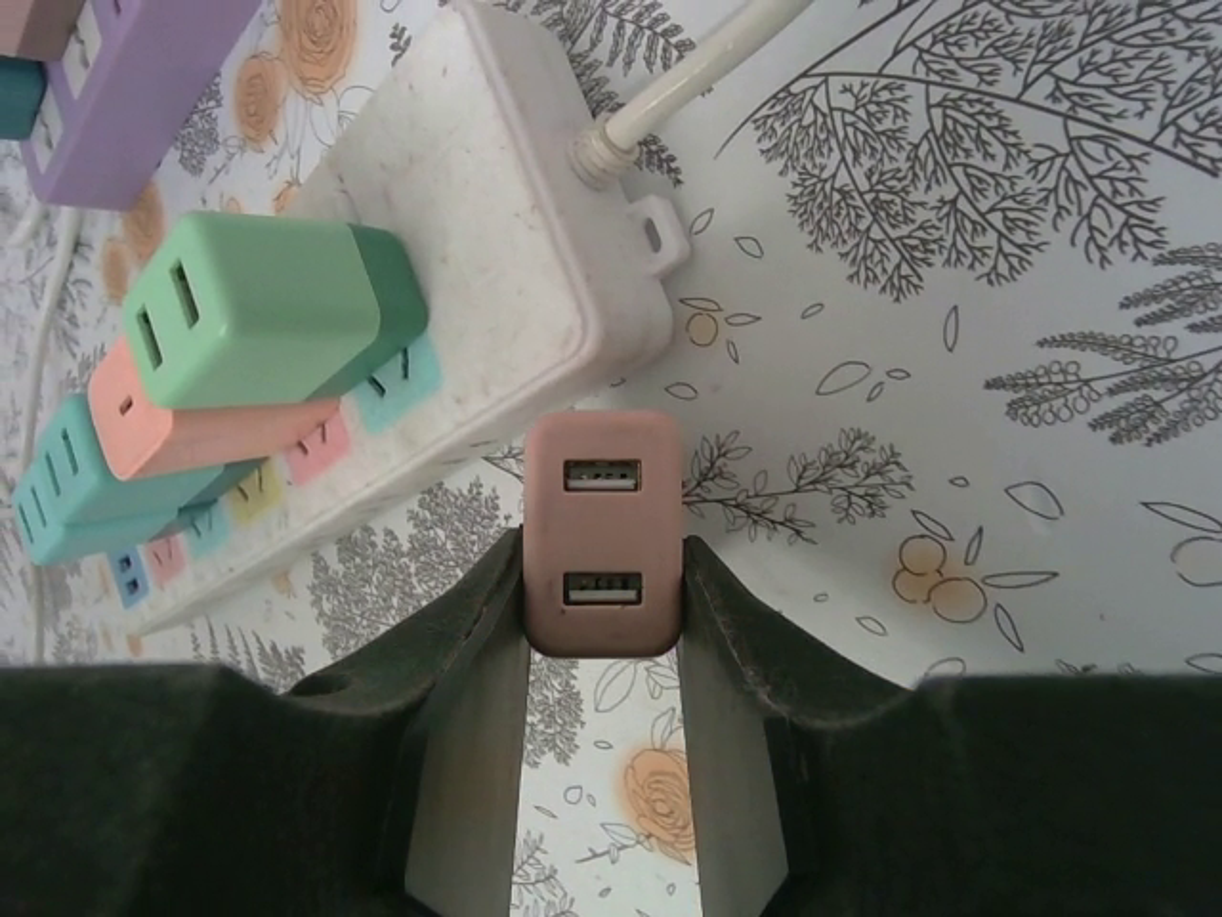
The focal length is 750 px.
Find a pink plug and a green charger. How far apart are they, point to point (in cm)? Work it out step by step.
Pink plug: pixel (604, 469), depth ≈ 12.4 cm
Green charger: pixel (252, 310), depth ≈ 12.8 cm
Difference across the image ≈ 6.6 cm
Depth difference = 12.8 - 12.4 = 0.4 cm
Total distance = sqrt(difference across the image^2 + depth difference^2) = sqrt(6.6^2 + 0.4^2) = 6.6 cm
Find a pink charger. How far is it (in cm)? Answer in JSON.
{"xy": [146, 438], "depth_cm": 16.6}
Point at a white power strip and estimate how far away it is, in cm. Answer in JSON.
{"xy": [541, 268], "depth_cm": 14.1}
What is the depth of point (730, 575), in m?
0.116
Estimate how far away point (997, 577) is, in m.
0.130
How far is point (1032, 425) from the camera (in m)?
0.123
